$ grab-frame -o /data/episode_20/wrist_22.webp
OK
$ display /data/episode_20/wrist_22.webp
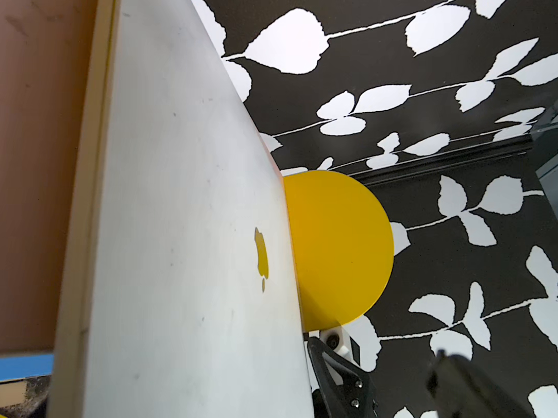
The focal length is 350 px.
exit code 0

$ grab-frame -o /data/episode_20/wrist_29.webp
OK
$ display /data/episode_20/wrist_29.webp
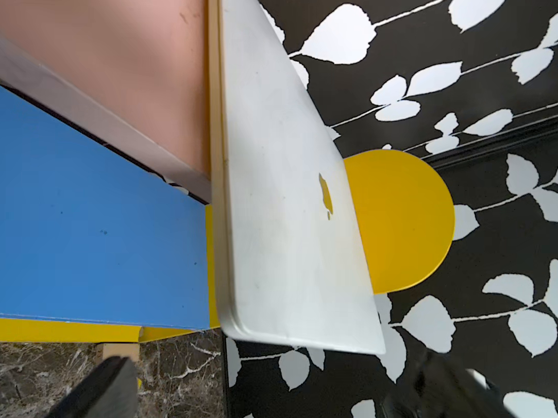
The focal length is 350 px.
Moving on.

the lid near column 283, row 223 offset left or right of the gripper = Right 0.3 cm
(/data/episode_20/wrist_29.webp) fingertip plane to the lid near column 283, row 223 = 7.9 cm
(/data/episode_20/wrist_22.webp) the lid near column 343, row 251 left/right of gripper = Right
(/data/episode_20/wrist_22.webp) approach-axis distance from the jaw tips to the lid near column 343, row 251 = 30.5 cm
